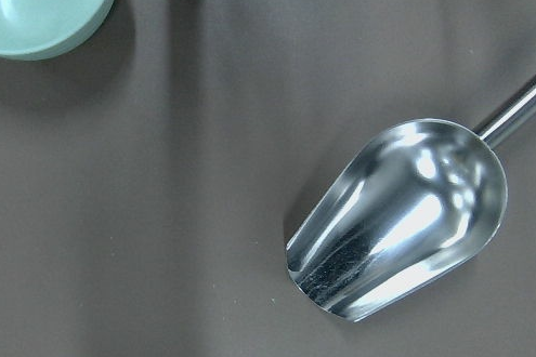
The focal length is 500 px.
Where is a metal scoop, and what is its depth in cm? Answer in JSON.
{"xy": [415, 206], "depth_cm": 32.9}
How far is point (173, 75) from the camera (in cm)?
36.7
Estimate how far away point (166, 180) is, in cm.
36.6
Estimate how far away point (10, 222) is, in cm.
37.3
